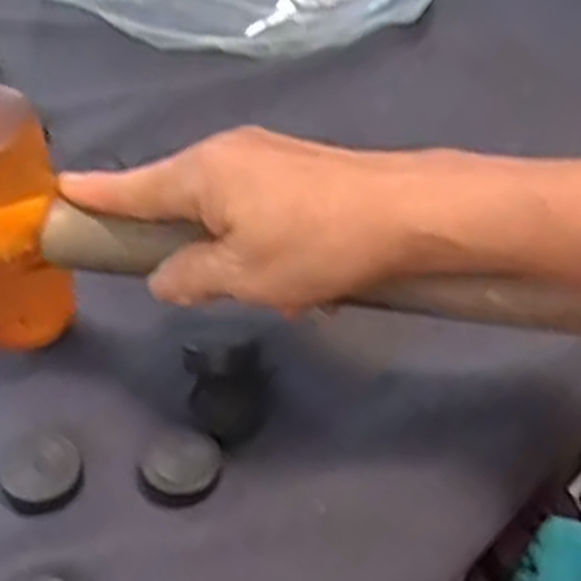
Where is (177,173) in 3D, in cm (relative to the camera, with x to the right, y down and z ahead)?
(-4.1, -4.3, 38.2)

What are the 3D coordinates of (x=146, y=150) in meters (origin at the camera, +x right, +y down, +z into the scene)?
(-0.077, -0.075, 0.556)

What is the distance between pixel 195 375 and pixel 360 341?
7.8cm

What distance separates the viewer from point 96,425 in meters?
0.44

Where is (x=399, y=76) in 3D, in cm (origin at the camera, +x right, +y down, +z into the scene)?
(6.5, -12.8, 62.5)

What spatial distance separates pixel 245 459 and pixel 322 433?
3.5cm

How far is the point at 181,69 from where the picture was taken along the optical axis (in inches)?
23.79

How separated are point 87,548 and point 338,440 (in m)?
0.11

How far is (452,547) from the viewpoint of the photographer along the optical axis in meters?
0.41

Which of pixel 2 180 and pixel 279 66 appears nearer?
pixel 2 180

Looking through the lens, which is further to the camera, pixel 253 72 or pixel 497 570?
pixel 497 570

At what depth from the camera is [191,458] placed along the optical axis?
42.5 cm

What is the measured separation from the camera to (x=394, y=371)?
460 millimetres

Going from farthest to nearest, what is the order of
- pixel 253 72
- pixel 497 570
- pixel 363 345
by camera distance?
pixel 497 570, pixel 253 72, pixel 363 345

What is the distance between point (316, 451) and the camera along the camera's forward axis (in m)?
0.43

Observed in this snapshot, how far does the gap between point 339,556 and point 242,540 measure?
3.9 cm

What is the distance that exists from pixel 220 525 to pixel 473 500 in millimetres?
103

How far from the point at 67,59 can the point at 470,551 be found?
0.37 meters

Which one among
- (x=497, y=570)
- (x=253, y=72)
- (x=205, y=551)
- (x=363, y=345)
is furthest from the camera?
(x=497, y=570)

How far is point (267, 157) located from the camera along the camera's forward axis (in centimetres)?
36.4

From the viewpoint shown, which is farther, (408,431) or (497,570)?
(497,570)

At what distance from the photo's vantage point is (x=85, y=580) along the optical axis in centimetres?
39.4

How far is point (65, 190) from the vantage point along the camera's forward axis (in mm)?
419
